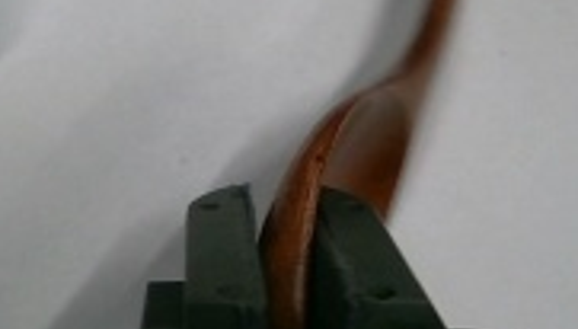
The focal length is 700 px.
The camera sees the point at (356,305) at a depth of 7.6 cm.
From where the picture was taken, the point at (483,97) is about 16.1 cm away.
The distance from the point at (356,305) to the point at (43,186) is 7.4 cm.
